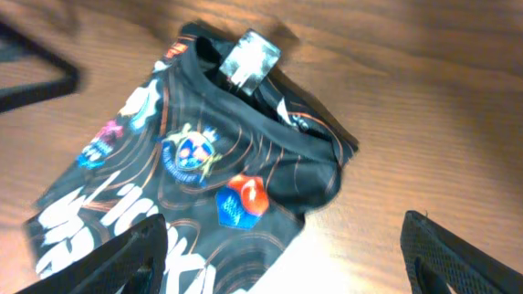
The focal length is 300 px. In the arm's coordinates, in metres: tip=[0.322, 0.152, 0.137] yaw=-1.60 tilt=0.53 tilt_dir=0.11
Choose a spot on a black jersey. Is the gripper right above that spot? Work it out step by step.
Black jersey: at (214, 158)
Spot straight below the gripper: (296, 193)
Error right in the picture ≈ -0.061 m
Error up in the picture ≈ 0.025 m
Picture right, in the arm's axes = (cos(yaw), sin(yaw)) = (cos(-1.60), sin(-1.60)) = (-0.029, -1.000)
Picture up, in the arm's axes = (-sin(yaw), cos(yaw)) = (1.000, -0.029)
Move = error right × picture right + error up × picture up = -0.061 × (-0.029, -1.000) + 0.025 × (1.000, -0.029) = (0.027, 0.060) m
Goal = tip + move = (0.322, 0.152) + (0.027, 0.060) = (0.349, 0.212) m
Length of the move = √(0.027² + 0.060²) = 0.066 m
Lined up (within 0.02 m)? 0.066 ≥ 0.02, so no
